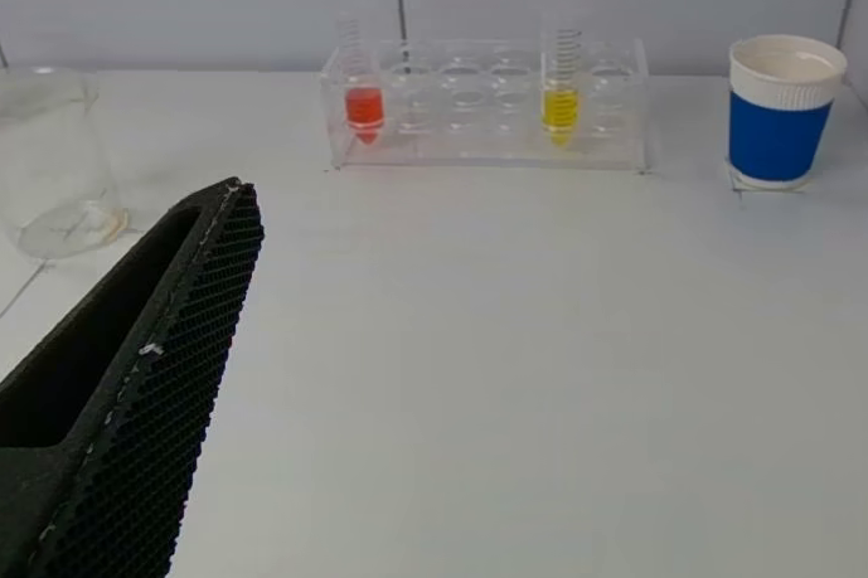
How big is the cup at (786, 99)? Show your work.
Actual size ≈ 10.9 cm
Opposite edges: (784, 188), (789, 36)
Size in pixels = √((789 - 784)² + (188 - 36)²) = 152 px
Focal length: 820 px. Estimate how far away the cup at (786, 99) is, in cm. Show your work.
Distance = focal length · actual size / size in pixels = 820 · 10.9 / 152 = 58.8 cm
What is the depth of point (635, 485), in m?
0.39
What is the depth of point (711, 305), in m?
0.49
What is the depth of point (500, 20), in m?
0.75
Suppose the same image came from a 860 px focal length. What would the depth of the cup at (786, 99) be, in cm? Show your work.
Distance = focal length · actual size / size in pixels = 860 · 10.9 / 152 = 61.7 cm
